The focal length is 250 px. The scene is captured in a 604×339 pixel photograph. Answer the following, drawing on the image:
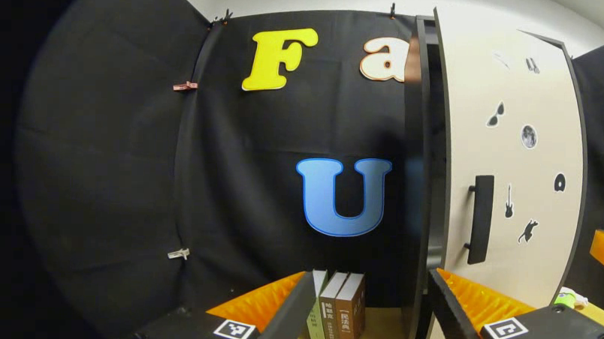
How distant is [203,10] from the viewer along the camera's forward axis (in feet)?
3.250

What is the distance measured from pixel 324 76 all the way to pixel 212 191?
2.106ft

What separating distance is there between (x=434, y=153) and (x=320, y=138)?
0.499 meters

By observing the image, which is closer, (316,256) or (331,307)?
(331,307)

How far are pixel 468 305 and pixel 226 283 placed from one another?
0.992 metres

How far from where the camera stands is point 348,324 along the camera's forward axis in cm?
47.4

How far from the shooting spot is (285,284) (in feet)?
0.442

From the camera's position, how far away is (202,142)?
0.882 meters

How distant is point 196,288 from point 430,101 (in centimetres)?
111.9

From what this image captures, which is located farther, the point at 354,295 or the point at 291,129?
the point at 291,129

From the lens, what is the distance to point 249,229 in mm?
850

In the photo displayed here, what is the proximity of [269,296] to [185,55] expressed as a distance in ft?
3.419

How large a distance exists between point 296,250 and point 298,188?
0.259m

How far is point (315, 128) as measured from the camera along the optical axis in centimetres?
82.9

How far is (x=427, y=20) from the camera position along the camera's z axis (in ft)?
1.155

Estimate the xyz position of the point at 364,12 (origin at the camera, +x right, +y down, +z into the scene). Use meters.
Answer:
(0.216, -0.784, 0.817)

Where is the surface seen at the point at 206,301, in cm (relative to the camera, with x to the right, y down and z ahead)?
(-47.3, 63.7, 85.0)

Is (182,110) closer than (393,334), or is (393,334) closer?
(393,334)

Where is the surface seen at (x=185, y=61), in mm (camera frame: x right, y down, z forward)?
(-524, -479, 823)

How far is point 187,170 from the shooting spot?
86.1cm

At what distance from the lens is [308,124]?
2.739 feet
